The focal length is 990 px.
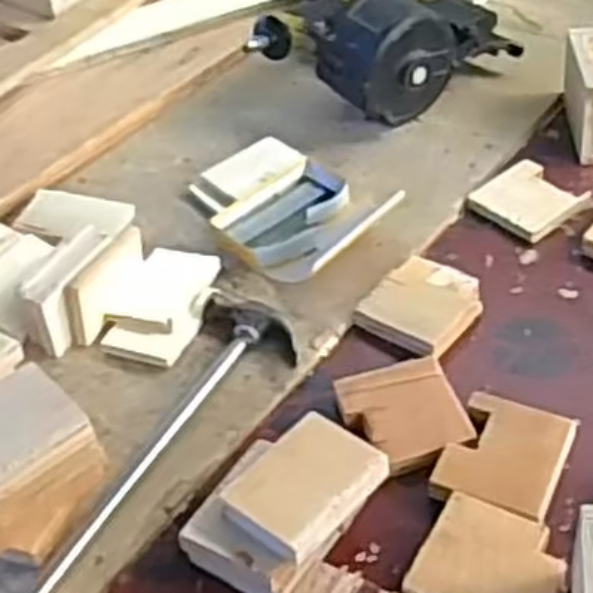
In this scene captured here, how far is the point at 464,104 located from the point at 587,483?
478 mm

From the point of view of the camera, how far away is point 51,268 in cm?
81.9

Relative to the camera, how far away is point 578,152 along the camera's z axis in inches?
37.99

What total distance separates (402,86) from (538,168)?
163 mm

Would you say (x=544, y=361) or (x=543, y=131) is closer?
(x=544, y=361)

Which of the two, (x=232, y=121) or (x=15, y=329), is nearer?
(x=15, y=329)

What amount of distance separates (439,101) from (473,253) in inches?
9.33

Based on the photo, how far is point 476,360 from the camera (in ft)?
2.625

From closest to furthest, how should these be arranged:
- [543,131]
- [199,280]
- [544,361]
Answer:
[544,361]
[199,280]
[543,131]

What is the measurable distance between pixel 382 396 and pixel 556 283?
0.689ft

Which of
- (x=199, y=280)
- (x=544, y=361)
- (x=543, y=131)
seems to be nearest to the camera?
(x=544, y=361)

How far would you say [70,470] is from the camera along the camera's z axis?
0.699m

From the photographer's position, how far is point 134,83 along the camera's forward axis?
108.7cm

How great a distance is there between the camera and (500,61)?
108.0 centimetres

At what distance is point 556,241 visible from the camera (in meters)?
0.885

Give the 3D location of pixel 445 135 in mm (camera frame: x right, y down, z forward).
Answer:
(154, -166, 1010)

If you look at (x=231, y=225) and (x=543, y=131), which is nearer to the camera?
(x=231, y=225)

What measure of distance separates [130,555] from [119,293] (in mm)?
236

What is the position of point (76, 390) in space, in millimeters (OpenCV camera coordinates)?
(-172, 73, 832)

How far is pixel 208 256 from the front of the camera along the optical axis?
2.937ft

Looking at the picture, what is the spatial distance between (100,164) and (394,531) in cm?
50.7

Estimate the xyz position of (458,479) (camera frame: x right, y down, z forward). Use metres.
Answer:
(0.114, 0.127, 0.692)

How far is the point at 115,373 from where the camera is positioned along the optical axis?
83.6 centimetres
